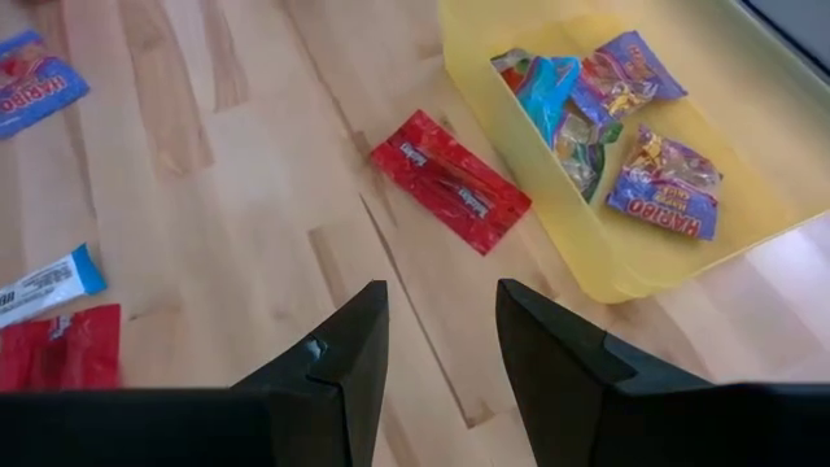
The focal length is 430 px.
* **the flat red packet overall length:** 109 millimetres
